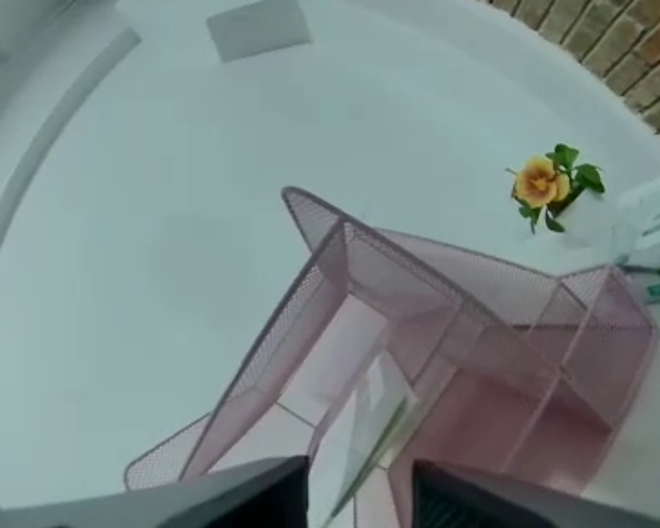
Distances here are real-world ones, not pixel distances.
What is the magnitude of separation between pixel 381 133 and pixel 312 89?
20.3 cm

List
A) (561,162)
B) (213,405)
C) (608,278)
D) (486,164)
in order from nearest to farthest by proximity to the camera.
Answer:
1. (608,278)
2. (561,162)
3. (213,405)
4. (486,164)

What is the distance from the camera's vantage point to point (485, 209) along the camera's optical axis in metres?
0.51

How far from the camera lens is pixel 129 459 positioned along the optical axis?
467mm

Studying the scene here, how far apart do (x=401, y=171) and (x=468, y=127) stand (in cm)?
19.7

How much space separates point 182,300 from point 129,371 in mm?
208

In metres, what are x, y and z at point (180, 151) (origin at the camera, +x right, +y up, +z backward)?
(-0.349, 0.272, -0.620)

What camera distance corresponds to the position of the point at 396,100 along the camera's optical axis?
0.59 m

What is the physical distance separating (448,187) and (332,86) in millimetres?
360

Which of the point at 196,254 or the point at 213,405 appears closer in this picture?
the point at 213,405

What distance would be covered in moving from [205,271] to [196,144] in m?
0.31

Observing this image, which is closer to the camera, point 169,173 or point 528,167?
point 528,167

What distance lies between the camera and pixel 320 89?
62.1cm

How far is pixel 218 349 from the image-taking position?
0.50m

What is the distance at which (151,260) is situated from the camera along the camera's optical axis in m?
0.56

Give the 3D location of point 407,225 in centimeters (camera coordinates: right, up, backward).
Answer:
(14.5, 7.6, -51.8)

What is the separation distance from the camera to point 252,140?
602 mm

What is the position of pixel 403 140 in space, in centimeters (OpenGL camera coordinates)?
(14.7, 26.5, -56.5)

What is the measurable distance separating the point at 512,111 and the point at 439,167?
189 mm

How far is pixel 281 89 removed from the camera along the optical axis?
2.075 ft

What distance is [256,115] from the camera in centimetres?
61.9

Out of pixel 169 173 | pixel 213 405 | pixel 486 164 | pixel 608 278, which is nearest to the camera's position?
pixel 608 278
